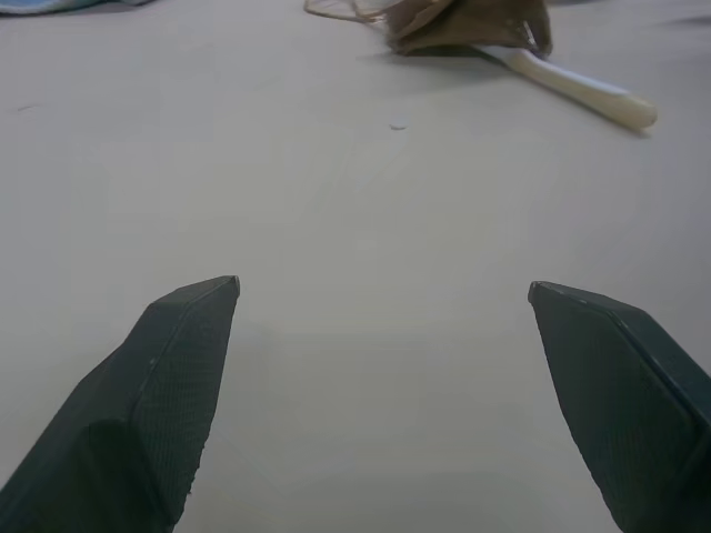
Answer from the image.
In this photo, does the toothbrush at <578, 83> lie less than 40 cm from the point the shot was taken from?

yes

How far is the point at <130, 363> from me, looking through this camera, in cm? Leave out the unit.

6.3

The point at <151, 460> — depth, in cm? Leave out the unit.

6.1

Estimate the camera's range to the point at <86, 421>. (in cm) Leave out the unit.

5.6

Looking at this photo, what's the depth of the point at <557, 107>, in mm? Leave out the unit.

283

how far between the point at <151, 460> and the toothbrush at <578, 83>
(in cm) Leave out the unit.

31.6

